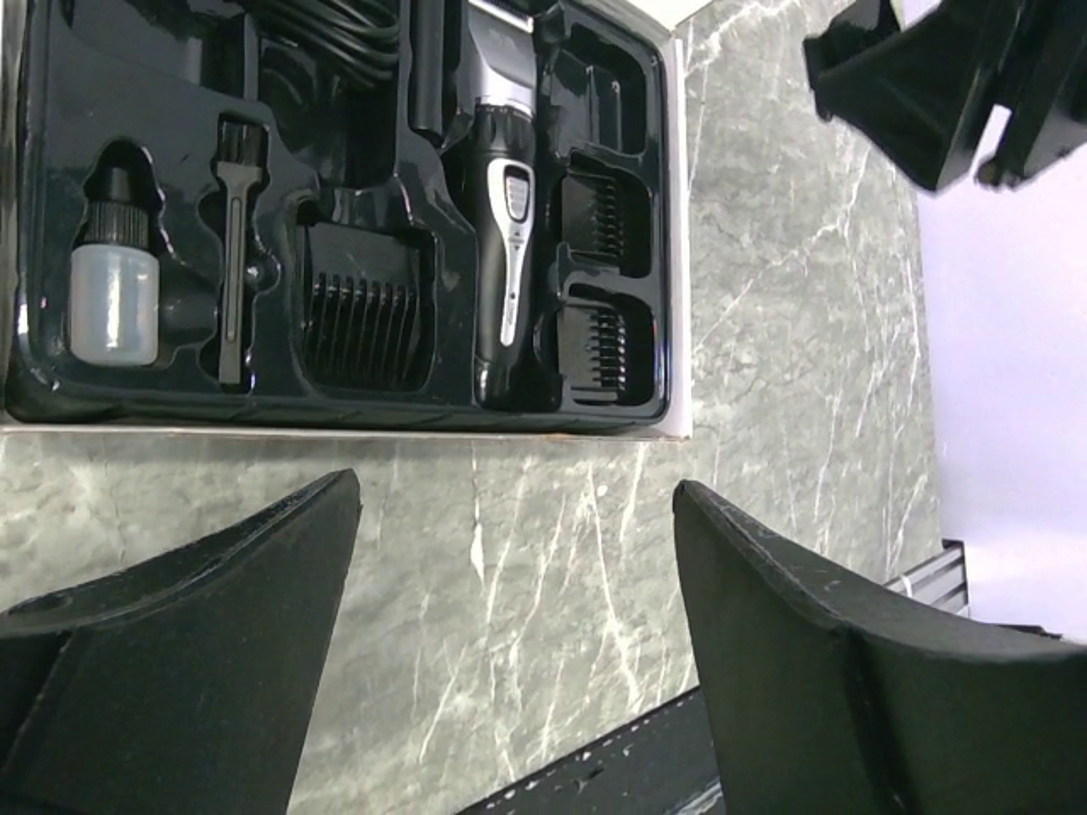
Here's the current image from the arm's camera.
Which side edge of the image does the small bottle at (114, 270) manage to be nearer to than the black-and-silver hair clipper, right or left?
left

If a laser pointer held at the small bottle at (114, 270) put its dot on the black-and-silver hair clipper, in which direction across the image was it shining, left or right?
right

